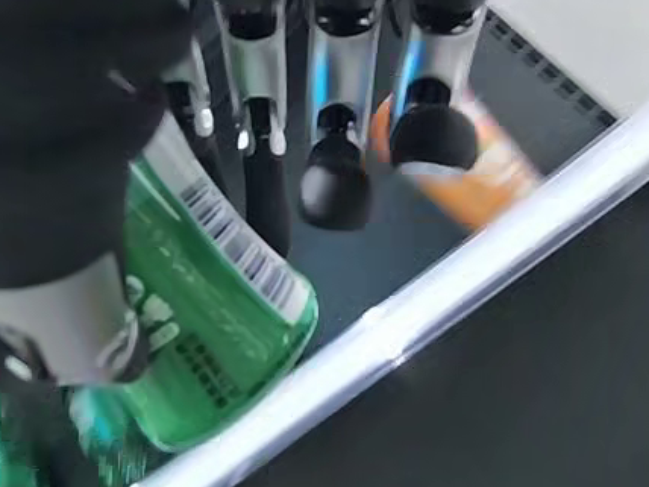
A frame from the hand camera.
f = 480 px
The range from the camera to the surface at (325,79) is 13.8 centimetres.
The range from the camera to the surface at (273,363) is 11.1 centimetres.
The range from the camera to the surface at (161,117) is 6.8 centimetres.
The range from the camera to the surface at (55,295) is 7.5 centimetres.
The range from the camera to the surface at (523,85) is 45.4 centimetres.
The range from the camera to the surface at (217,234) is 10.7 centimetres.
